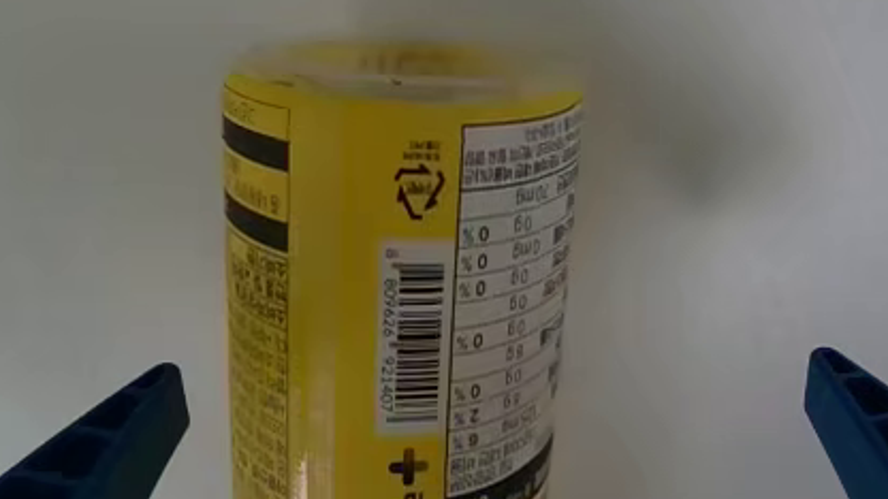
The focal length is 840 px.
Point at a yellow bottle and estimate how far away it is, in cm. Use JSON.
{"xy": [398, 274], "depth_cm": 12.7}
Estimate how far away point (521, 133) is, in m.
0.13
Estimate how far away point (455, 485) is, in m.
0.14
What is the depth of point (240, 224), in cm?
13.7
